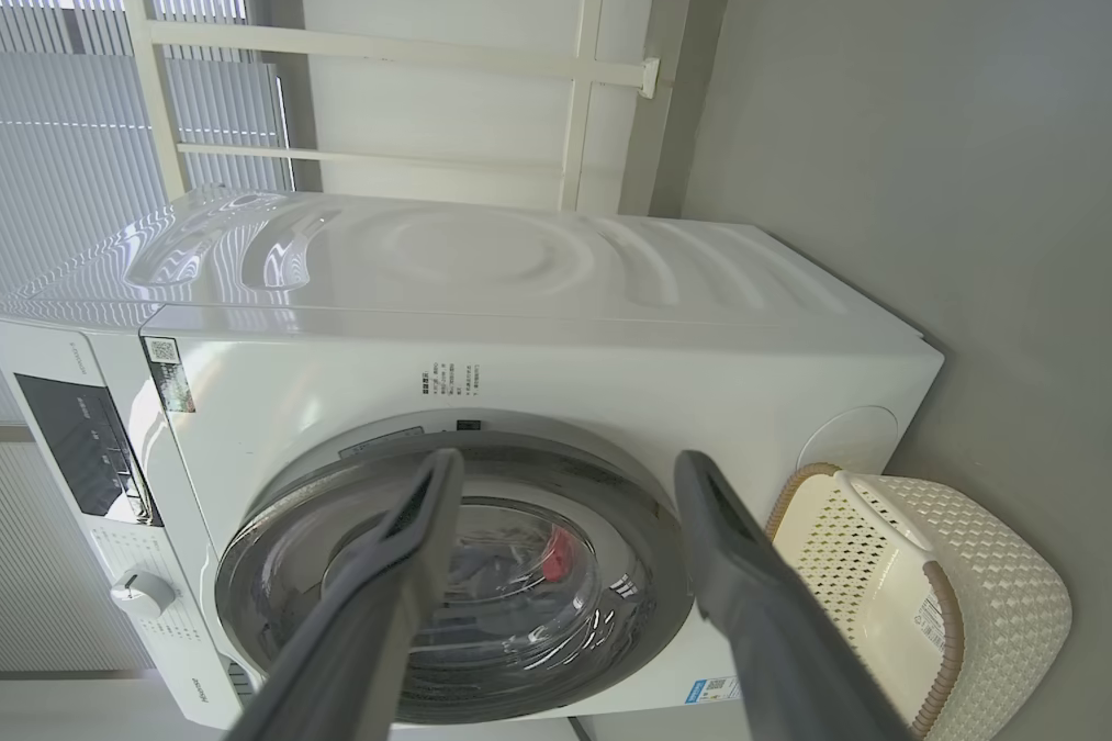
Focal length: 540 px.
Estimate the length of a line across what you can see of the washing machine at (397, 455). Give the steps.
Real span ≈ 74.8 cm
Endpoints: (47, 462), (894, 446)
Span in pixels = √((894 - 47)² + (462 - 446)²) = 847 px
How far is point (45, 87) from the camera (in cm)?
89.1
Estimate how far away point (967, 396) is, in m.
0.476
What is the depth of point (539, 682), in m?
0.631
